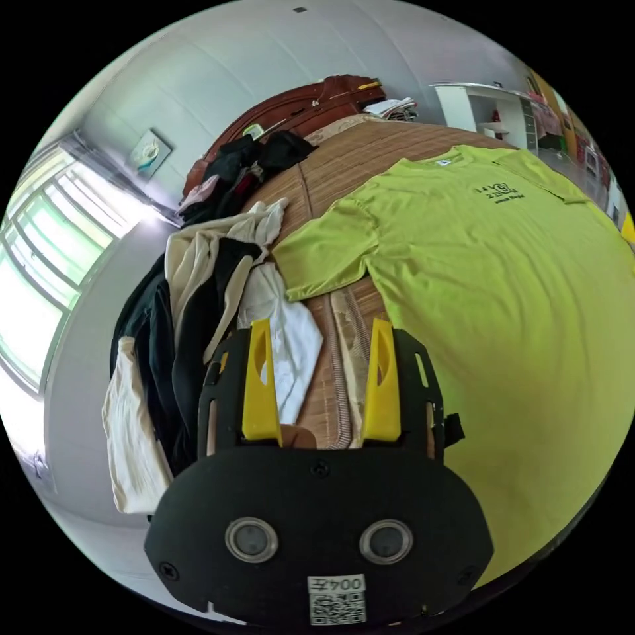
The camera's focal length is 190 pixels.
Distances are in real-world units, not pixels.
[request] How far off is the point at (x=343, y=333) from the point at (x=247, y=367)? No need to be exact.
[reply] 16 cm.
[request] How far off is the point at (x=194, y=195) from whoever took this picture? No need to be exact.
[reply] 77 cm.
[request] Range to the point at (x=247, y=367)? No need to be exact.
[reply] 8 cm.
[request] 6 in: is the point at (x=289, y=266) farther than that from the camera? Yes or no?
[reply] Yes.
